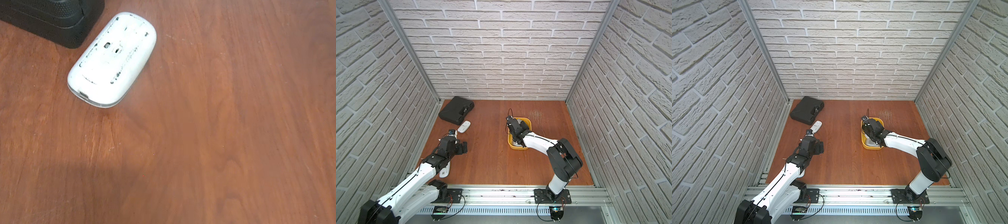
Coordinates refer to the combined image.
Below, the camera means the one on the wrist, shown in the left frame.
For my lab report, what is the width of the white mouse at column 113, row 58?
0.056 meters

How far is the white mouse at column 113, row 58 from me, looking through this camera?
0.217 meters

